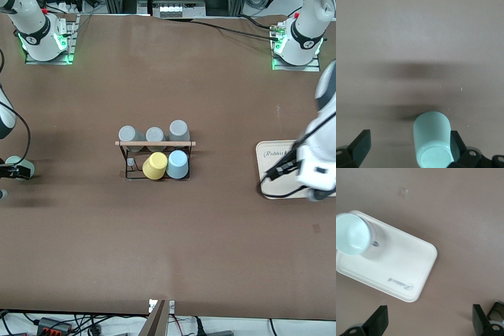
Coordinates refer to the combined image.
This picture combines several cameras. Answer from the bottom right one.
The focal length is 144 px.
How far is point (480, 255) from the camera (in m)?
0.460
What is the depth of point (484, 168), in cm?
41.1
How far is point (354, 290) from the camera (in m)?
0.503
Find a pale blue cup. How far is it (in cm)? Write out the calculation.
Pixel: (349, 233)
Edge pixels: (340, 252), (358, 216)
Apparent size = √((358 − 340)² + (252 − 216)²) = 40 px
Actual size ≈ 11.7 cm
Depth = focal length × actual size / apparent size = 144 × 11.7 / 40 = 42.1 cm
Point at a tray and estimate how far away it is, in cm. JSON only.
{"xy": [405, 270], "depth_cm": 47.9}
